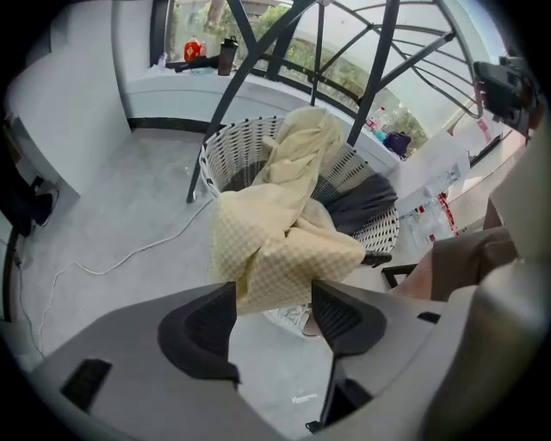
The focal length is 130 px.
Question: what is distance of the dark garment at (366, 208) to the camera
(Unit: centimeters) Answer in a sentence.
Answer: The depth is 31.0 cm.

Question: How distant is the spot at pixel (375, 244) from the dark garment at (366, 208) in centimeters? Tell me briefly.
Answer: Somewhere around 9.9 cm.

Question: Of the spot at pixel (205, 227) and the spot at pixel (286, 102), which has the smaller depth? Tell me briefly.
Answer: Looks like the spot at pixel (205, 227).

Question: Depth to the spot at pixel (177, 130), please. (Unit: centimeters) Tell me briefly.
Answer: Depth: 64.2 cm.

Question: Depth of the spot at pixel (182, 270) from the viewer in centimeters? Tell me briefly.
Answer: Roughly 37.0 cm.

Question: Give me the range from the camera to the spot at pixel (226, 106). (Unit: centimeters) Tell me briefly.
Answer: 21.6 cm.

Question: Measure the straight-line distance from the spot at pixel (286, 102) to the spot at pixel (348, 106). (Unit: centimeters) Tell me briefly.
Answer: Roughly 60.2 cm in a straight line.

